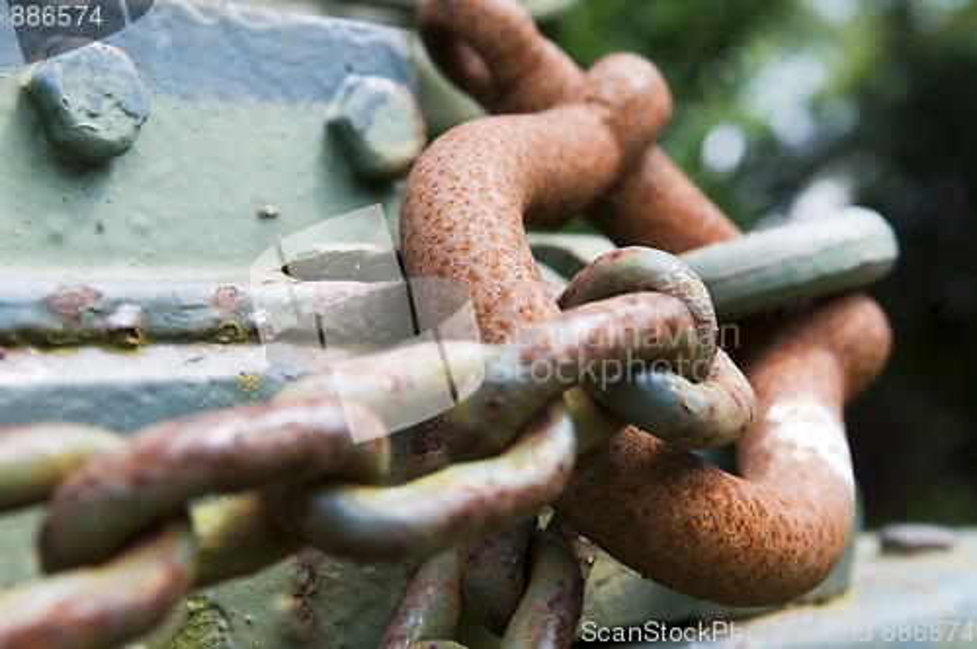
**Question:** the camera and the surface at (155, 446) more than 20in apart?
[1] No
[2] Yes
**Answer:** 1

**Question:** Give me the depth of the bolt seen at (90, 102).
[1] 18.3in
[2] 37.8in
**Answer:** 1

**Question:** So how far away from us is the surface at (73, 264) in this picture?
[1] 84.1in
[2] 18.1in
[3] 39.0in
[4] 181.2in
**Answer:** 2

